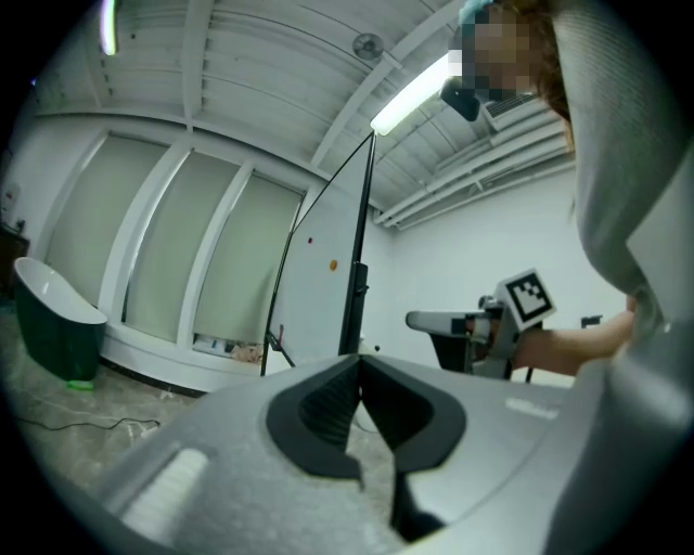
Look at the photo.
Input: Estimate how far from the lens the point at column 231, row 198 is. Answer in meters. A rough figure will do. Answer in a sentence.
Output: Relative to the camera, the point at column 231, row 198 sits at a depth of 1.4 m.
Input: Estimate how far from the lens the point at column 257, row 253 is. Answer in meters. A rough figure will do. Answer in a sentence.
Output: Relative to the camera, the point at column 257, row 253 sits at a depth of 1.5 m.
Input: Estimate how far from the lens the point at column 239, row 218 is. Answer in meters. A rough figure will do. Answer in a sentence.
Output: Relative to the camera, the point at column 239, row 218 sits at a depth of 1.5 m.
